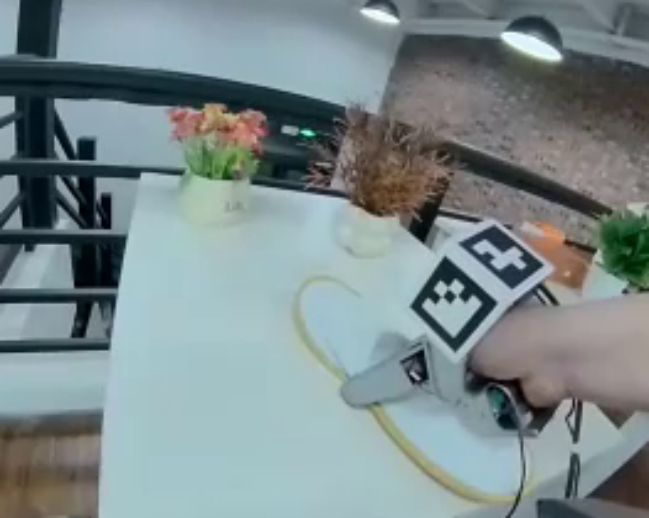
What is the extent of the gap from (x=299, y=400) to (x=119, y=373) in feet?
0.541

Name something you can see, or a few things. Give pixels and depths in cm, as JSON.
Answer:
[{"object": "table", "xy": [220, 447], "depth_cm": 25.3}, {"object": "slipper", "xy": [346, 331], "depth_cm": 45.0}]

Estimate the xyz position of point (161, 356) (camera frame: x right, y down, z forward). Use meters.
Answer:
(-0.154, 0.088, 0.324)

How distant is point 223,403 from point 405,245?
0.608 meters

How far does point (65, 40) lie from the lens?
4.070 meters

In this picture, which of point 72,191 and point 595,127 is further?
point 595,127

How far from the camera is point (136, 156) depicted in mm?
4591

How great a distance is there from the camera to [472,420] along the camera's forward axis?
1.181 feet

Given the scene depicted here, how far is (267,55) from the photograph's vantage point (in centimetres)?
542.7

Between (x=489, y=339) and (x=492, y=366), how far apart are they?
2.1 centimetres

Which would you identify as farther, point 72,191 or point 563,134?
point 563,134

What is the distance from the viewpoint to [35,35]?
4.411 ft

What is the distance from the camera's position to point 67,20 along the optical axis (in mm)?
3979

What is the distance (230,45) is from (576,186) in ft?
15.808

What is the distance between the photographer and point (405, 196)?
0.601 metres

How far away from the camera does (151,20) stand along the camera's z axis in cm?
449.0

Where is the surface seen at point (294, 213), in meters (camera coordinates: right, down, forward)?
(-0.062, -0.098, 0.798)

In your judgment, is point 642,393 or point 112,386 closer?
point 642,393
